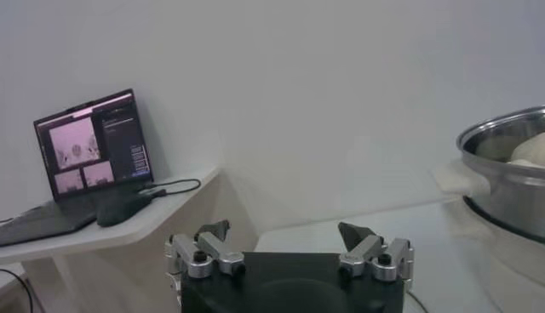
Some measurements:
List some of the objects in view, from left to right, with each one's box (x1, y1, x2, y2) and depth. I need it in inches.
black laptop: [0, 89, 152, 247], 30.5 in
black computer mouse: [97, 194, 155, 227], 19.4 in
silver metal pot: [457, 106, 545, 243], 10.7 in

